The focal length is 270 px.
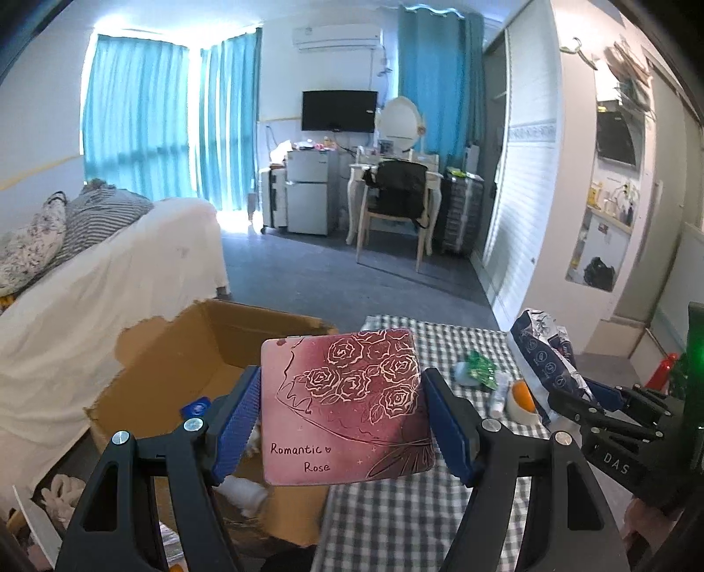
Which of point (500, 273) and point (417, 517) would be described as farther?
point (500, 273)

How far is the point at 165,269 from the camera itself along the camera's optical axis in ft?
3.363

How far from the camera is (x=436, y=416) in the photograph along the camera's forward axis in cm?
8.8

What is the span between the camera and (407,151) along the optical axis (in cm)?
210.3

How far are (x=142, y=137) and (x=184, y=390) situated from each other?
2.972 m

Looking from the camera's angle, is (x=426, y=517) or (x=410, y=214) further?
(x=410, y=214)

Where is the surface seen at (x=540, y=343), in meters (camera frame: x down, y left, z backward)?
(0.037, -0.174, -0.188)

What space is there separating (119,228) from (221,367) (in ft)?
3.506

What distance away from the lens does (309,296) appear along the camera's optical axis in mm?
1625

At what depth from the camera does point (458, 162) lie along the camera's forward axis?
2089 millimetres

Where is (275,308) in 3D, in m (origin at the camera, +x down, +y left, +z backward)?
(0.039, 0.373, -1.507)

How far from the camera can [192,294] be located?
1.230 m

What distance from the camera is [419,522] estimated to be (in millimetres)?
222

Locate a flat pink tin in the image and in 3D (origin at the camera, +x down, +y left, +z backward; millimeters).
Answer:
(346, 406), at (41, -2, -100)

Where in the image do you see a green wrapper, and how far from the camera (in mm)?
(479, 367), 403 mm

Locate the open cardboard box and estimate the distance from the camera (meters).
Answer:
(211, 365), 0.449 meters

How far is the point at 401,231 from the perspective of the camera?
8.505 ft

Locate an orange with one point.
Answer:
[523, 394]

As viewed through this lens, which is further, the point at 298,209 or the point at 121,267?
the point at 298,209

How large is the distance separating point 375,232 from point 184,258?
1.887 metres

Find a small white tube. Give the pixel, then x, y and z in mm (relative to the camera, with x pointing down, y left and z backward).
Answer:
(499, 396), at (156, -260, -371)

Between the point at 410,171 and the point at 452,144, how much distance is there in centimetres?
101.9
